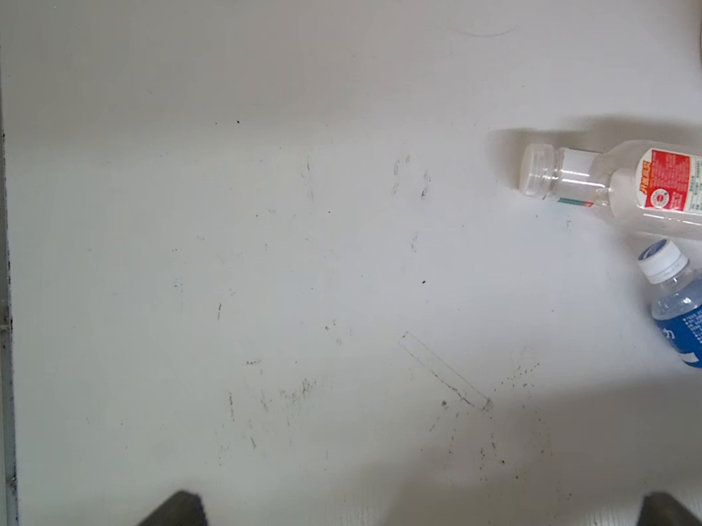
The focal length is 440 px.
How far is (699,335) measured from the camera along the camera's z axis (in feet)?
0.94

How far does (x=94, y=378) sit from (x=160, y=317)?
6.0 centimetres

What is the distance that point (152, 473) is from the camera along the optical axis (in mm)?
348

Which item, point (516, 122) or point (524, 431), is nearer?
point (524, 431)

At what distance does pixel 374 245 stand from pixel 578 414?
0.21 meters

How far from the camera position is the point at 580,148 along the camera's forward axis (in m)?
0.33

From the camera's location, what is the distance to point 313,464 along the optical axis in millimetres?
343

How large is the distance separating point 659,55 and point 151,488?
1.771 ft

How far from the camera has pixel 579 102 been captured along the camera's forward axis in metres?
0.36

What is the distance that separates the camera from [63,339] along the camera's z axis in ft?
1.19

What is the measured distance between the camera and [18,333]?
364mm

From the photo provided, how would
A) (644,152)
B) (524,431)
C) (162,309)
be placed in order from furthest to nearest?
(162,309), (524,431), (644,152)

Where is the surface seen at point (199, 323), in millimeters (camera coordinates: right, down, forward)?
(-111, 43, 360)

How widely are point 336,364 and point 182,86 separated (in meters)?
0.24

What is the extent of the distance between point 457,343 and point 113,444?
263 millimetres

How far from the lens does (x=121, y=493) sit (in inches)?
13.68

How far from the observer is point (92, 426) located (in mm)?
354

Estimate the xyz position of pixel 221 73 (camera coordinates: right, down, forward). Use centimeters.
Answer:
(-10.1, -14.5, 38.4)

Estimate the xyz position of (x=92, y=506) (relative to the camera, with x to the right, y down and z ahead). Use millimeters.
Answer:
(-179, 162, 347)

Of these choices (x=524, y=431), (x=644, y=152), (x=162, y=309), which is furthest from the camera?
(x=162, y=309)

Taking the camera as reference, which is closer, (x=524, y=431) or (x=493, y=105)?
(x=524, y=431)

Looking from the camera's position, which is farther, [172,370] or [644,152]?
[172,370]

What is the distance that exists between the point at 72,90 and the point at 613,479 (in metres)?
0.52
